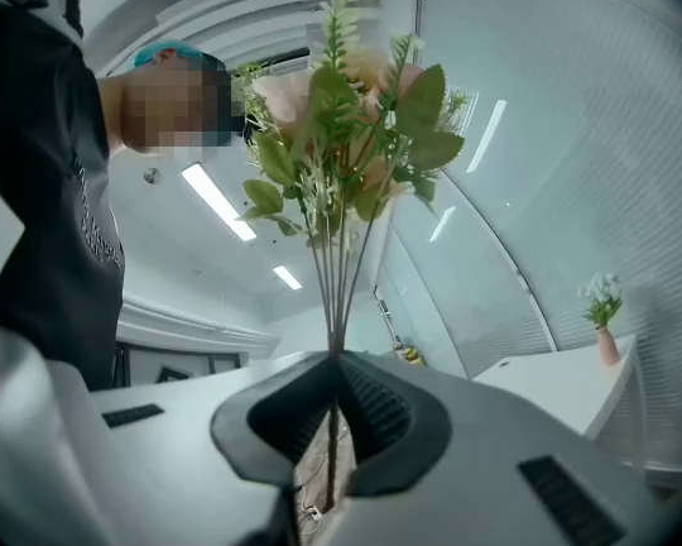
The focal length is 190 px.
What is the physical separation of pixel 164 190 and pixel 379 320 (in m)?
4.599

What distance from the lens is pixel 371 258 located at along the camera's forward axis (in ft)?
11.686

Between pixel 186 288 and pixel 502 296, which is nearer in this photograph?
pixel 502 296

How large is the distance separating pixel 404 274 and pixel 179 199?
2.985 m

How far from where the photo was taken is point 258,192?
111mm

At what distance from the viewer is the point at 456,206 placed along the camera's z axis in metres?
0.970

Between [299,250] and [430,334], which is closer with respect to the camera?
[430,334]

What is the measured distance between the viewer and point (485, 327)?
1.066m

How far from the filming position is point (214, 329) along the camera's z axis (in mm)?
2448

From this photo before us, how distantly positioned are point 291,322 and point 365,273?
2.234m

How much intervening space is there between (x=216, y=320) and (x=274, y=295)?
201.7 centimetres

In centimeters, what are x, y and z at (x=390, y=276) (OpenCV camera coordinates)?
(76.8, 5.3, 289.6)

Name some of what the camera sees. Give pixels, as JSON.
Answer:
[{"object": "flowers", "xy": [346, 127]}]

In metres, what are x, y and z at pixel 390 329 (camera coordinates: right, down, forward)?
(1.127, 1.276, 4.206)

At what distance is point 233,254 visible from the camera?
10.033 ft

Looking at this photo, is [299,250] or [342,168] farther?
[299,250]

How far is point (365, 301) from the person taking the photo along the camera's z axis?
4594 mm

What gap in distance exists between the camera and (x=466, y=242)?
100.5 centimetres
